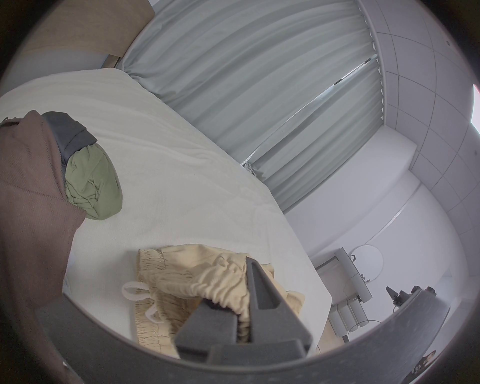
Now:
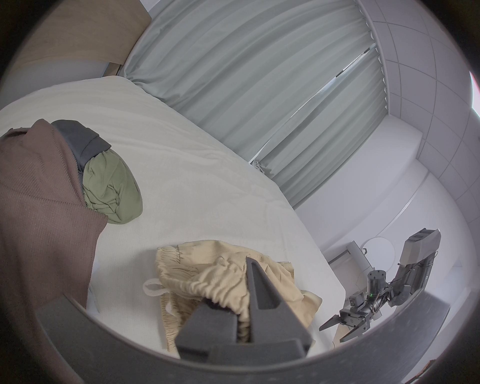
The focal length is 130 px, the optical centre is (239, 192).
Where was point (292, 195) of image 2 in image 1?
[282, 199]
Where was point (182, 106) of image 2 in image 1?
[177, 104]
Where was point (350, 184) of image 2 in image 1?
[341, 192]
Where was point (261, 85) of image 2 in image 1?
[258, 87]
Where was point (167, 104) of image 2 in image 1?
[162, 100]
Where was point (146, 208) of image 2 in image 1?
[125, 205]
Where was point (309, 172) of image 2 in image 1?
[301, 178]
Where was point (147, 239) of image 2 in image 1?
[124, 237]
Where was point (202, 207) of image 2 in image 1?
[185, 208]
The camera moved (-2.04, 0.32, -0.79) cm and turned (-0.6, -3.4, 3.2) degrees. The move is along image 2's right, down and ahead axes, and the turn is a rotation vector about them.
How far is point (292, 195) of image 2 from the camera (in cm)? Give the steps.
Same point in image 1: (282, 199)
Lens distortion: small
Corrected for the turn = (282, 199) rotated by (0.6, 3.4, -3.2) degrees = (291, 195)
Disparity in x = 291 − 292 = -1 px, too small to triangulate
Depth ≈ 191.8 cm
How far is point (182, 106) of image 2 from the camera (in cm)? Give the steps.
Same point in image 1: (177, 104)
Lens distortion: too large to triangulate
Depth ≈ 85.5 cm
